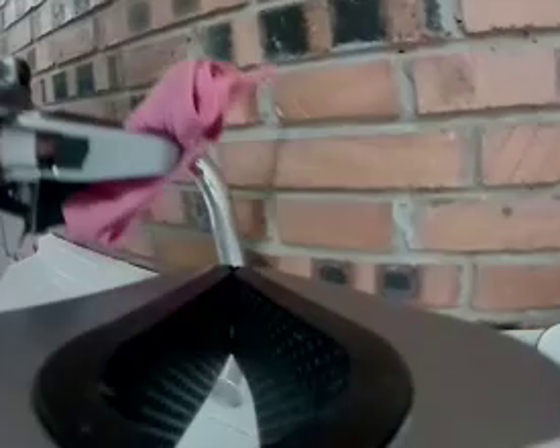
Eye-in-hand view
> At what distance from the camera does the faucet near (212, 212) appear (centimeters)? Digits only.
25.3
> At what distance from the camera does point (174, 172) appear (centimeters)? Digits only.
19.3
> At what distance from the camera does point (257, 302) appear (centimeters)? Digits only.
10.3
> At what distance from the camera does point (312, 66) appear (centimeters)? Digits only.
24.4
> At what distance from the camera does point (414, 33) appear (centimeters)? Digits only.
20.5
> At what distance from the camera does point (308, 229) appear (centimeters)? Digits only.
31.7
